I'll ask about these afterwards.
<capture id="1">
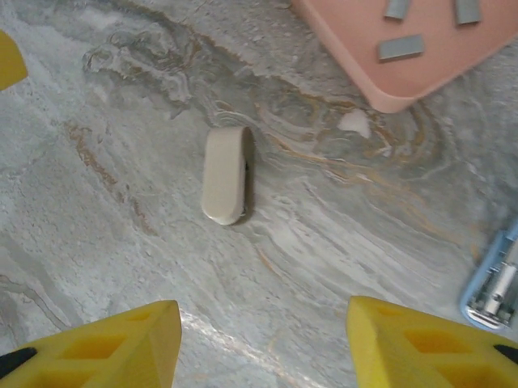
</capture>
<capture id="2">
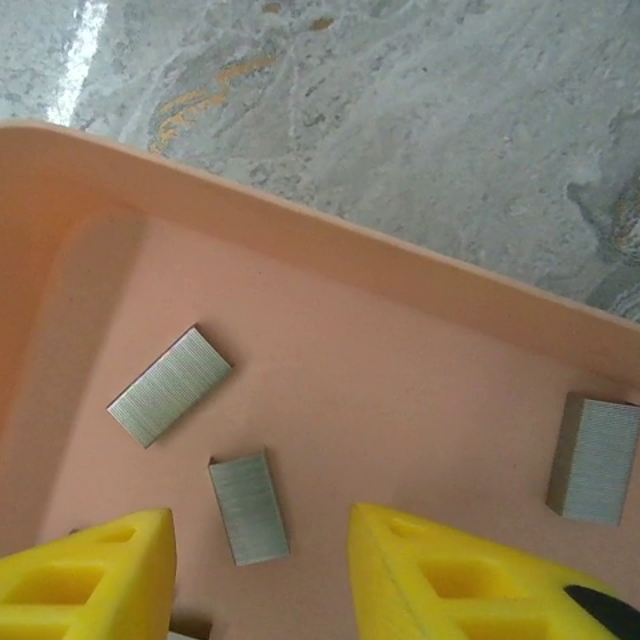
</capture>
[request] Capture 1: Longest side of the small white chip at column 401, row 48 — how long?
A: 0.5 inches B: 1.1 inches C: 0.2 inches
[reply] B: 1.1 inches
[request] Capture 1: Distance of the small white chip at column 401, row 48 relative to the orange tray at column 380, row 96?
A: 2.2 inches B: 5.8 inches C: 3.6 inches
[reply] A: 2.2 inches
